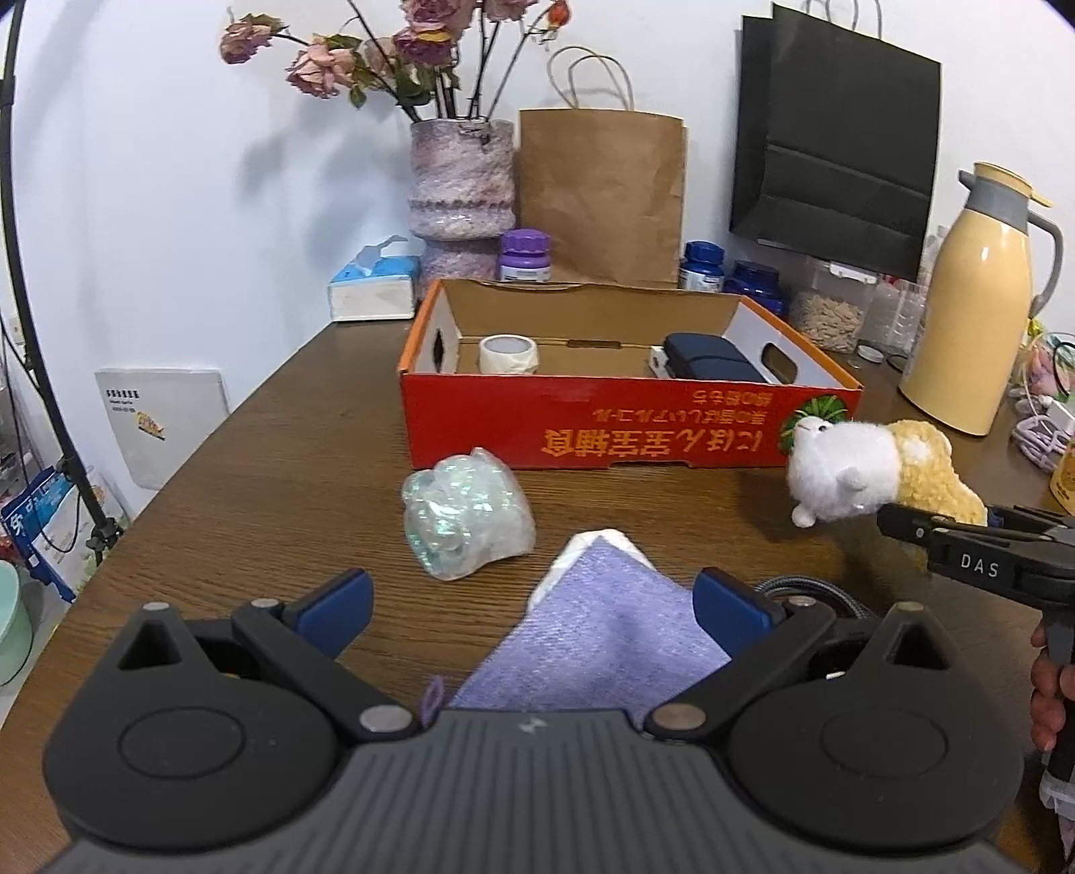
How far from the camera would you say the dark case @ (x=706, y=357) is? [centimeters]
38.4 cm

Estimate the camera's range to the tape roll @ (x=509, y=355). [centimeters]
42.9 cm

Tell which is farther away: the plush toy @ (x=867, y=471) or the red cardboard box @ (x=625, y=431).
the red cardboard box

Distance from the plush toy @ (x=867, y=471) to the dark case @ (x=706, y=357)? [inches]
7.2 in

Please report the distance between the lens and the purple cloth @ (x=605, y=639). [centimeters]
20.4 cm

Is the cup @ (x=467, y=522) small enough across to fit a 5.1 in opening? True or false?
true

